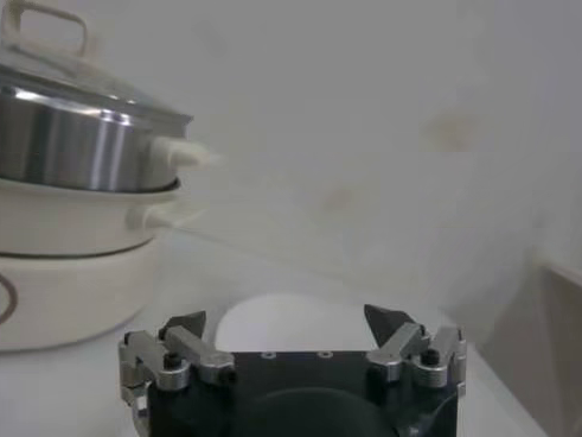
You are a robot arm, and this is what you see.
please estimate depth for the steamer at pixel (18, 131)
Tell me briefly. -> 0.248 m or so.
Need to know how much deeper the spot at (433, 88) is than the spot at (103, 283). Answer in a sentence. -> The spot at (433, 88) sits 0.351 m further back.
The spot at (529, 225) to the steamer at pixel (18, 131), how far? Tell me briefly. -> ~0.777 m
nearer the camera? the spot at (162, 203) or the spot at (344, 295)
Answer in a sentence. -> The spot at (162, 203) is closest.
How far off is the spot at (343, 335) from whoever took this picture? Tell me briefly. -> 0.509 m, roughly.
